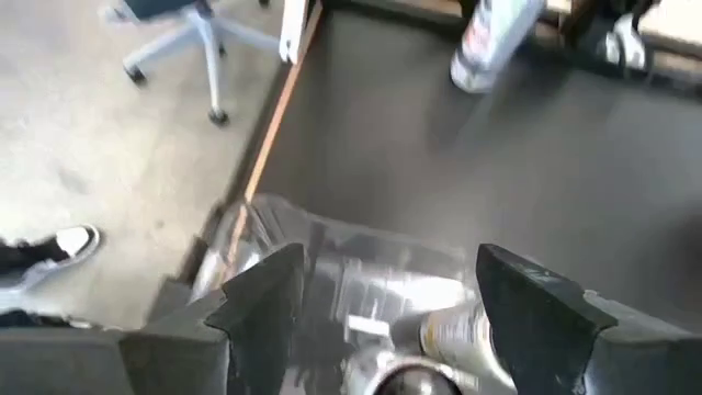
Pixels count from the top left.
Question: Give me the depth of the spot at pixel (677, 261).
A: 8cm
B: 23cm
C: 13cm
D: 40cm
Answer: D

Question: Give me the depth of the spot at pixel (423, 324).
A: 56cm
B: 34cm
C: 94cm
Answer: B

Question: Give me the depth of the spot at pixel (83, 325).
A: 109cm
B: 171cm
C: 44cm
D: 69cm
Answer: A

